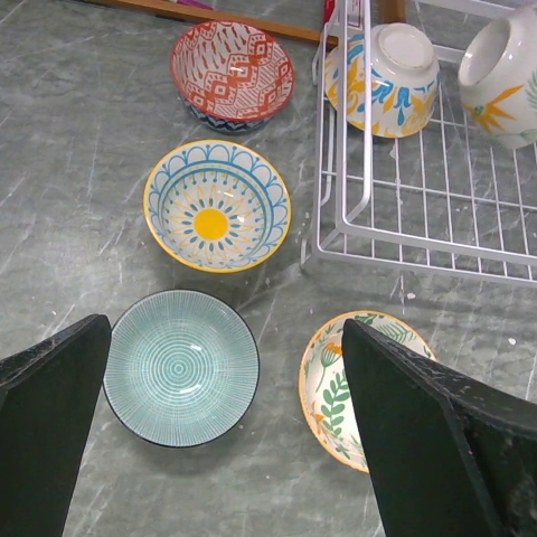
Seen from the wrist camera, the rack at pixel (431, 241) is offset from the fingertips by 0.146 meters to the right.
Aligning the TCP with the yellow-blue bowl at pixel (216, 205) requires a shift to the left.
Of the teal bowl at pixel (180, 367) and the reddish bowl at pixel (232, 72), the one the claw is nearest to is the teal bowl.
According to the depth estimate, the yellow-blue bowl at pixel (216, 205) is 0.412 meters from the camera.
